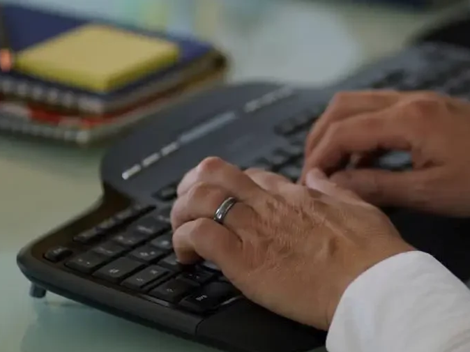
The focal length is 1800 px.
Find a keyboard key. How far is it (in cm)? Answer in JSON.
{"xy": [209, 297], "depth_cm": 97.9}
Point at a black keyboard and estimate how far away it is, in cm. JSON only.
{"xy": [273, 140], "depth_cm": 117.8}
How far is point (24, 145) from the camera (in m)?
1.217
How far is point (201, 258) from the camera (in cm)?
101.3
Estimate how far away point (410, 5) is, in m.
1.558
